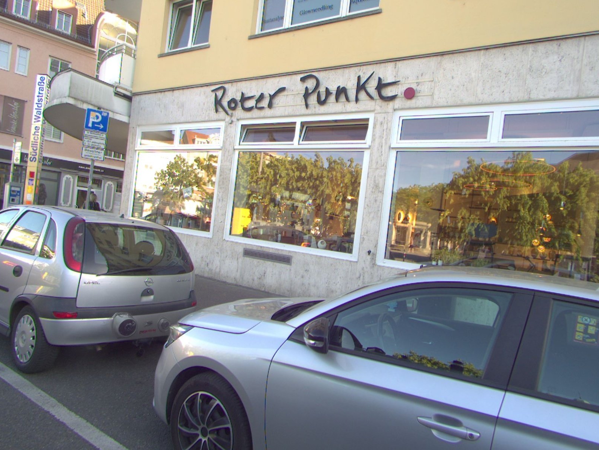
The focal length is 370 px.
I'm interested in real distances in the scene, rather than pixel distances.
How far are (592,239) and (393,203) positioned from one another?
4.54 meters

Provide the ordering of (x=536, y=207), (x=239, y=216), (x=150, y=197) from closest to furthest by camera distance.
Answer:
(x=239, y=216), (x=150, y=197), (x=536, y=207)

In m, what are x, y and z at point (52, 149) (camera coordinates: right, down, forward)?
(-15.65, -4.60, 24.09)

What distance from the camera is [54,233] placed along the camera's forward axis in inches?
137

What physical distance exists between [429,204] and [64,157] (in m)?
23.6

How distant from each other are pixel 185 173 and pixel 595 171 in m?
10.9

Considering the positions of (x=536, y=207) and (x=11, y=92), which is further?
(x=11, y=92)

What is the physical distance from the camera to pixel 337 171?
1245 cm

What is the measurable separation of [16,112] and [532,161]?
89.9 feet

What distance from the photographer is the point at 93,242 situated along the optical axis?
3.37 meters

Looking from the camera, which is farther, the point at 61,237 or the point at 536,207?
the point at 536,207

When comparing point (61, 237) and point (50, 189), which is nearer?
point (61, 237)

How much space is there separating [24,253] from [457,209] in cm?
1831

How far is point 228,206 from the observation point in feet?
27.0

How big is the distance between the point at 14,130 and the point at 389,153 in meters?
25.3

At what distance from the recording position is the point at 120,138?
1293cm

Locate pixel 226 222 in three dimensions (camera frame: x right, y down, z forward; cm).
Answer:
(-163, -6, 834)

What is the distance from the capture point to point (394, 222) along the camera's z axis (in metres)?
6.72

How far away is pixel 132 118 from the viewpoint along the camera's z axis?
1040 cm

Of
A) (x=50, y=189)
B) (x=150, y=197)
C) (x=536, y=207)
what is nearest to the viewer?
(x=150, y=197)

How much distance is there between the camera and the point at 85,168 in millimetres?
25099

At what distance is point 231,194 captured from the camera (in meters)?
8.32

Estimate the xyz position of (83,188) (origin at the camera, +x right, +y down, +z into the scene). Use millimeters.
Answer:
(-14439, -2311, 25339)
